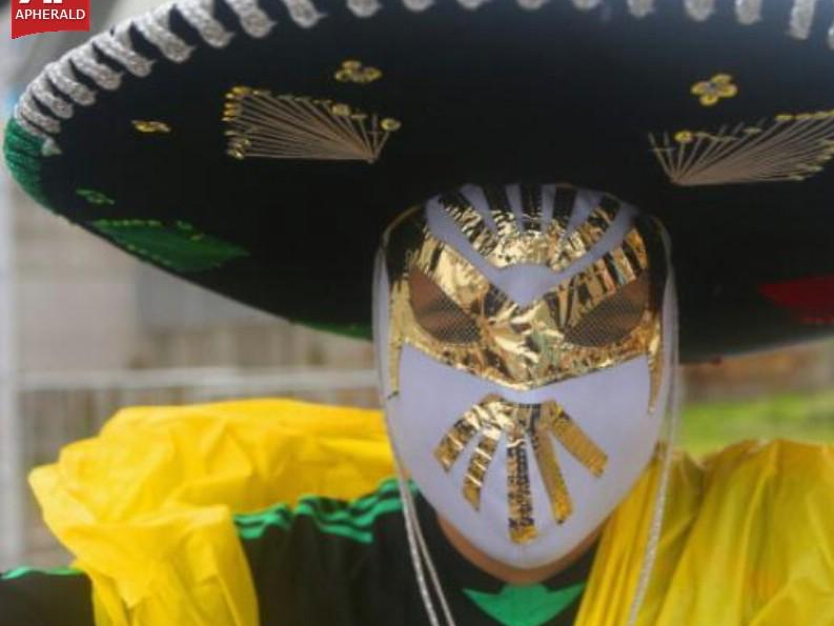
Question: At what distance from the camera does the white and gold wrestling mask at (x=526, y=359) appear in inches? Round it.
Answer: About 41 inches

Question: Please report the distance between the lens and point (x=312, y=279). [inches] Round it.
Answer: About 49 inches

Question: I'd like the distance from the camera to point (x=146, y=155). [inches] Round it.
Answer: About 40 inches

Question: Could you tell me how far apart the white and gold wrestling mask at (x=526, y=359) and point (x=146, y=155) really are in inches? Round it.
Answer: About 9 inches

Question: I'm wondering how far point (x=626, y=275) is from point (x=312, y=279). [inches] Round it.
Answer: About 10 inches

